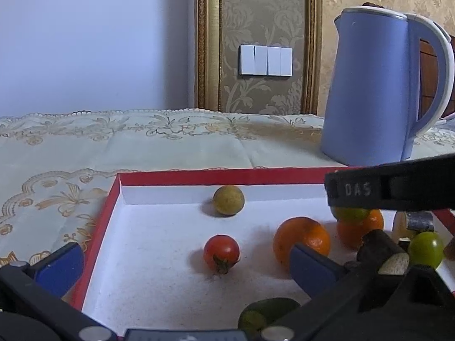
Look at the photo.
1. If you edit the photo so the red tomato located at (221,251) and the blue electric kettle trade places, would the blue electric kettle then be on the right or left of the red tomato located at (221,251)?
left
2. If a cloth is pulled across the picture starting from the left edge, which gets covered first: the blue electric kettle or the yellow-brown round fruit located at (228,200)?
the yellow-brown round fruit
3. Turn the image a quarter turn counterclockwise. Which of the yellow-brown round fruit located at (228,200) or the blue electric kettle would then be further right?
the yellow-brown round fruit
